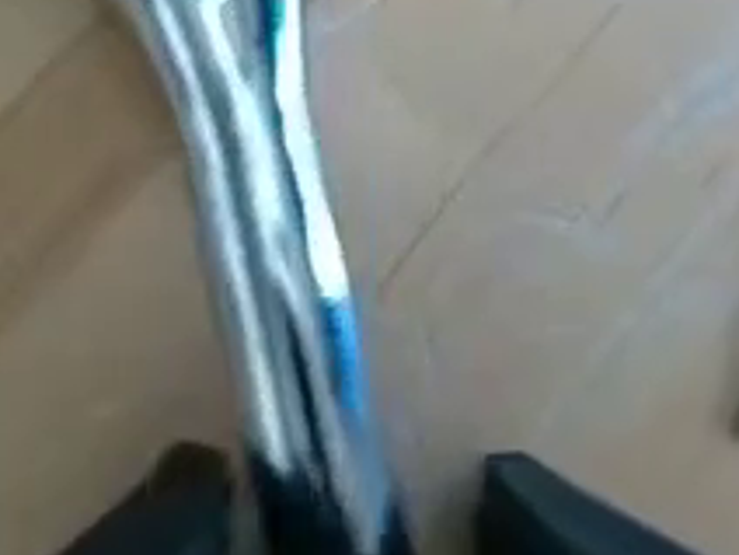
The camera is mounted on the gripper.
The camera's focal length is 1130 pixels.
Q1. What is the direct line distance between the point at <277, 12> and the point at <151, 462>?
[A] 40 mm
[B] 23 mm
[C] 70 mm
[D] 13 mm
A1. [A] 40 mm

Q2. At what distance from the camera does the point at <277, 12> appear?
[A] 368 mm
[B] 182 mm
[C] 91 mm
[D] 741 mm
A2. [C] 91 mm

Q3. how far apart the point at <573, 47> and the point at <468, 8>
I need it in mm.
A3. 10 mm.

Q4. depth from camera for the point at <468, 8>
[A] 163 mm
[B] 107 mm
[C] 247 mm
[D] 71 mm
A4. [B] 107 mm

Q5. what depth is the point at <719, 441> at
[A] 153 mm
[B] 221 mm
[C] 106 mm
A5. [C] 106 mm

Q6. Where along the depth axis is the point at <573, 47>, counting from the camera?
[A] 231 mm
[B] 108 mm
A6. [B] 108 mm

